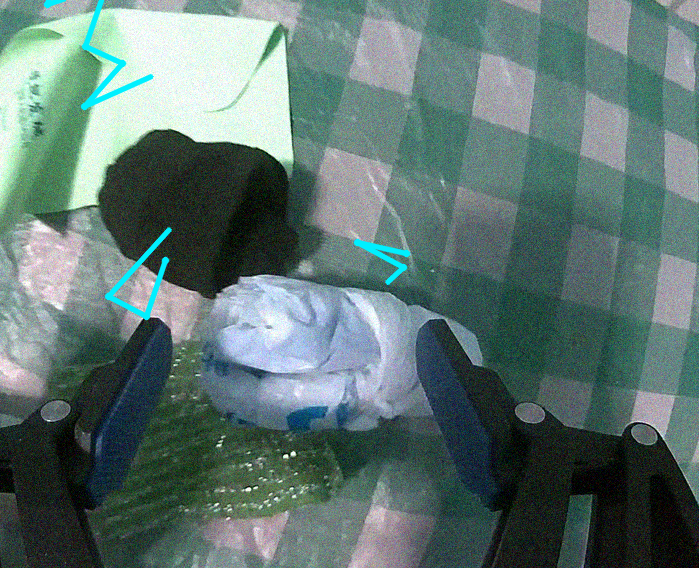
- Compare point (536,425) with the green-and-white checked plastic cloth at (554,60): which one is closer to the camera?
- point (536,425)
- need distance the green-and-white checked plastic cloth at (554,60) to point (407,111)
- approximately 8.9 centimeters
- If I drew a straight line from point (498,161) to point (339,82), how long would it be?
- approximately 8.0 centimeters
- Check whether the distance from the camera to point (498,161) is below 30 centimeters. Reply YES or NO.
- YES
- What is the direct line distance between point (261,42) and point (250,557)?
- approximately 22.7 centimeters
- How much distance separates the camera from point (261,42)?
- approximately 17.0 centimeters
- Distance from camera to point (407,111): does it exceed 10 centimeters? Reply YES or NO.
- YES
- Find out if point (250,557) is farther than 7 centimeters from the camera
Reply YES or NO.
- YES
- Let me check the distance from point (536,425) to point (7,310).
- approximately 20.7 centimeters
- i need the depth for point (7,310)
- approximately 15.2 centimeters
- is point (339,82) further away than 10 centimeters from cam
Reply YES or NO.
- YES
